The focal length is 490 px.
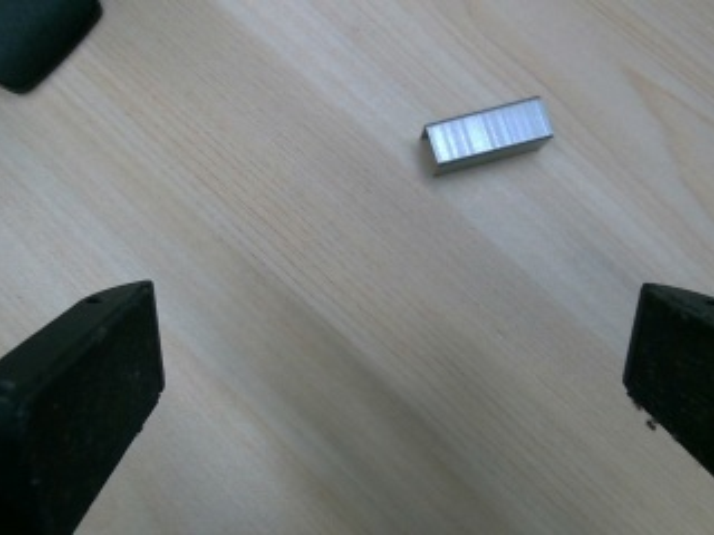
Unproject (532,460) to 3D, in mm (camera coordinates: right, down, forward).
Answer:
(48, 52, 132)

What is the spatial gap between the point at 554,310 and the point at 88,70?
0.516 ft

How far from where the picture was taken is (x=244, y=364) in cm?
13.5

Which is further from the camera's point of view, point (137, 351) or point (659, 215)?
point (659, 215)

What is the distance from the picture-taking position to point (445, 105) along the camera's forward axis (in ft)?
0.48

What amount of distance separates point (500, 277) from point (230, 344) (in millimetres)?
79

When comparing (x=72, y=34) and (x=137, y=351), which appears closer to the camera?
(x=137, y=351)

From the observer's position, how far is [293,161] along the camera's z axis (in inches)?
5.64

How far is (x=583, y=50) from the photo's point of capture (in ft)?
0.49

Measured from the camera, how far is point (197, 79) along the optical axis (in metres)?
0.15

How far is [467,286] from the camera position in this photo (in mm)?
139

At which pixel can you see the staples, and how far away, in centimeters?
(487, 134), 13.5 centimeters

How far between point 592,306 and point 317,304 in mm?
78

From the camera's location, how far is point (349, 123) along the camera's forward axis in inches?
5.72

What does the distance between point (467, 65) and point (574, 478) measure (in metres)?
0.12

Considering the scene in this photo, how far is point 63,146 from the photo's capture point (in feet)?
0.47

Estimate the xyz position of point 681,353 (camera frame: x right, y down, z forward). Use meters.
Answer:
(0.053, 0.014, 0.079)
